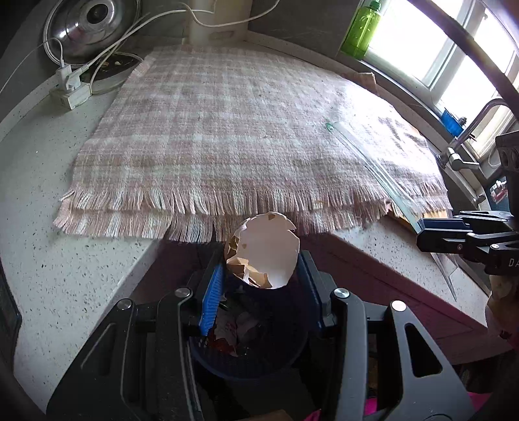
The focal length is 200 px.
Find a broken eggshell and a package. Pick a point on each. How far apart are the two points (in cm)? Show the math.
Broken eggshell: at (262, 251), depth ≈ 10.7 cm
Package: at (372, 161), depth ≈ 24.1 cm
Difference across the image ≈ 17.5 cm
Depth difference = 24.1 - 10.7 = 13.4 cm
Total distance = √(difference across the image² + depth difference²) = √(17.5² + 13.4²) = 22.0 cm
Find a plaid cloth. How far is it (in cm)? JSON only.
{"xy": [226, 129], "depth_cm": 22.8}
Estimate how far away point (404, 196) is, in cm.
23.0
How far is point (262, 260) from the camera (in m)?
0.106
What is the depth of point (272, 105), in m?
0.282
